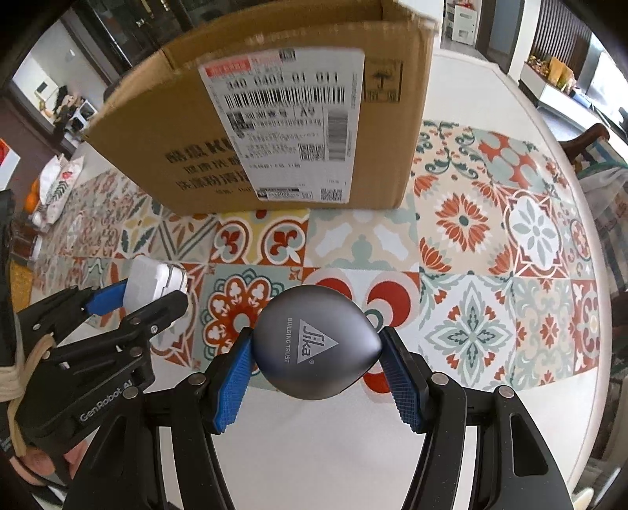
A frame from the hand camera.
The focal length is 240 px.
The distance of the grey drop-shaped gadget at (316,345) from the cardboard box at (274,117) is about 0.11 metres.
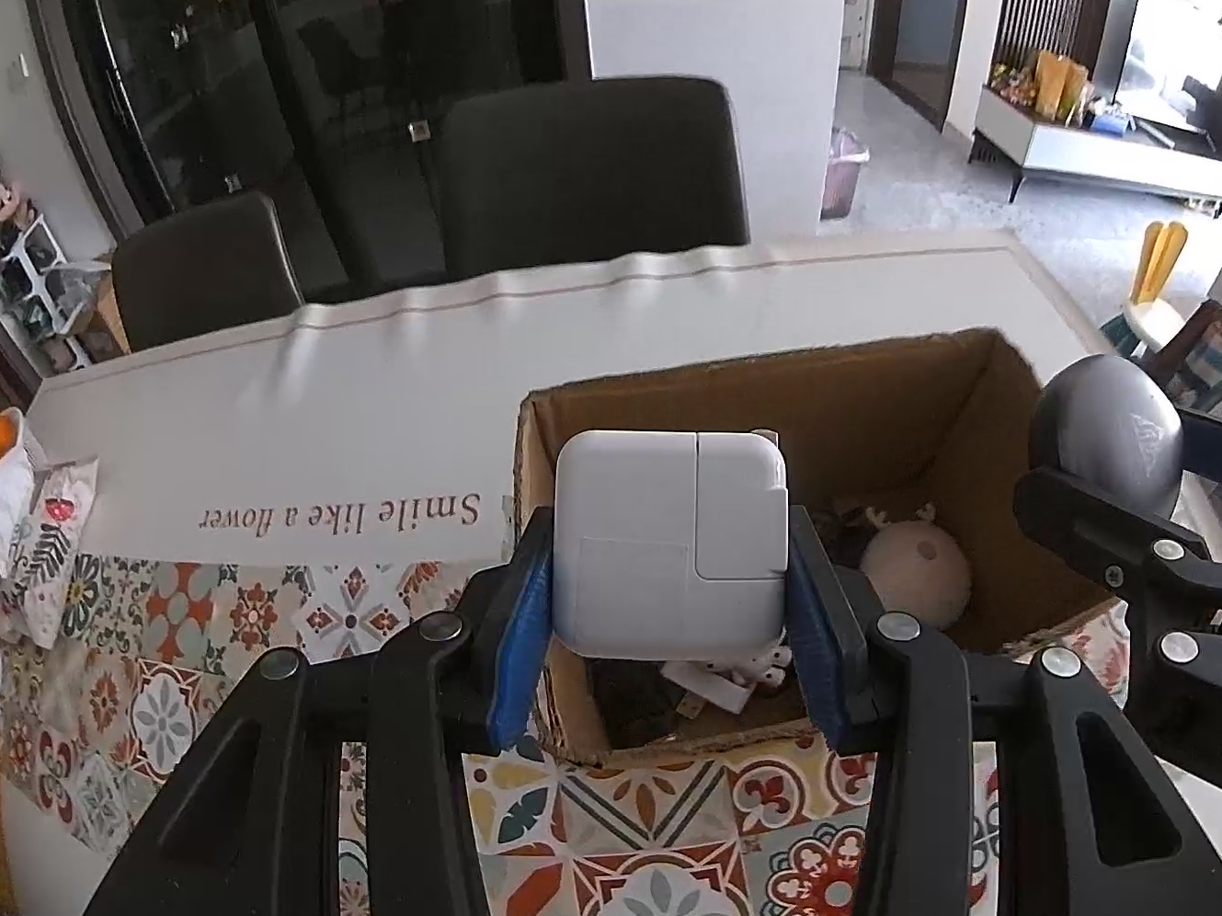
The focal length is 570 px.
The distance of the white square power adapter at (668,543) from the white table at (305,416) is about 0.46 metres.
